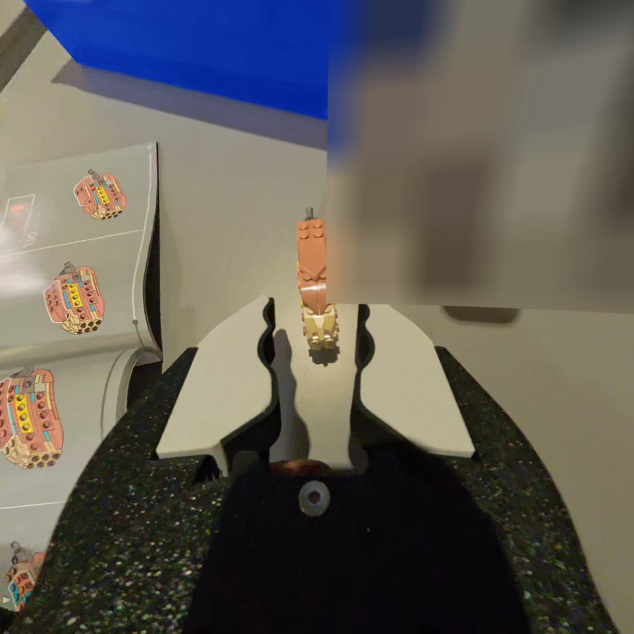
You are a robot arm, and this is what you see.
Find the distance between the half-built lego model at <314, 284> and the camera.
around 13.4 cm

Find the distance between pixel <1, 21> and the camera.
around 29.4 cm

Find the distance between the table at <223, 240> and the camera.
around 19.8 cm

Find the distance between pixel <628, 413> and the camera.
around 15.0 cm

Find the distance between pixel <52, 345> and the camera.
around 16.3 cm

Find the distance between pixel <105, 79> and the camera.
around 25.7 cm

